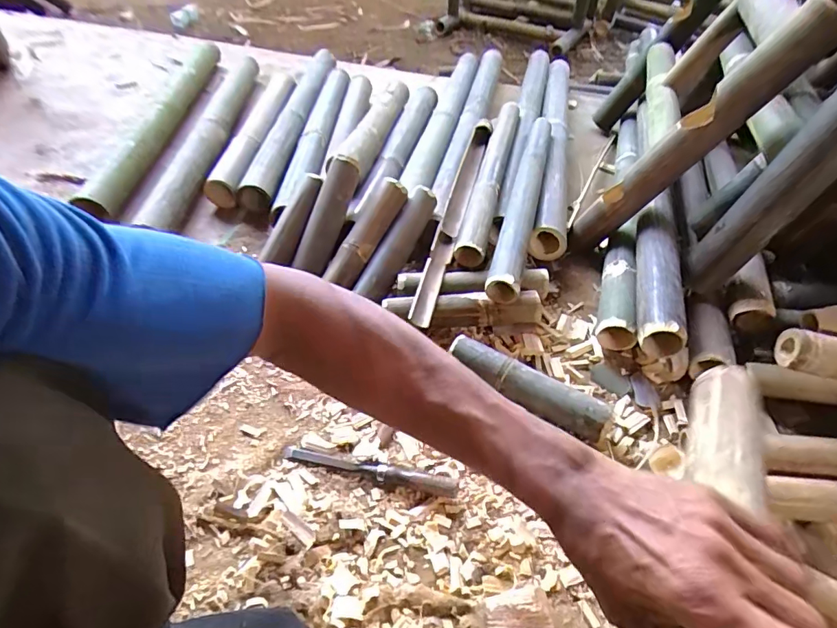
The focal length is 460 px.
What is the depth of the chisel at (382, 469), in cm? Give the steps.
Endpoints: (284, 452), (459, 490)
Actual size ≈ 24.5 cm
Size in the image = √((459 − 284)² + (490 − 452)²) = 179 px
Depth = focal length × actual size ÷ size in the image = 460 × 24.5 ÷ 179 = 63.0 cm
